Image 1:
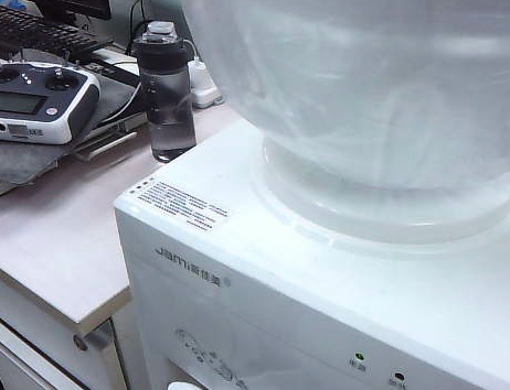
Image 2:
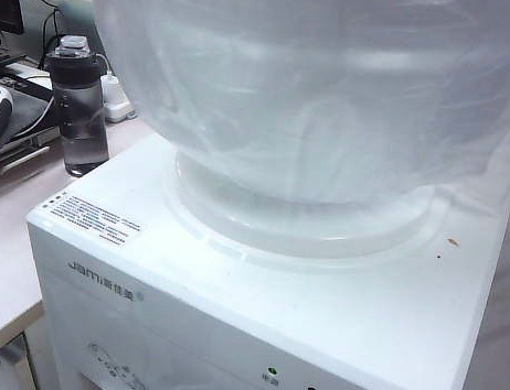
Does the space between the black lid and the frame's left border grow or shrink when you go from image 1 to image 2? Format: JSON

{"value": "shrink"}

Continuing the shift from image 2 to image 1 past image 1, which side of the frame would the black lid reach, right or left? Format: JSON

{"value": "right"}

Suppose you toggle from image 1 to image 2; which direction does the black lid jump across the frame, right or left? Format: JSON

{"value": "left"}

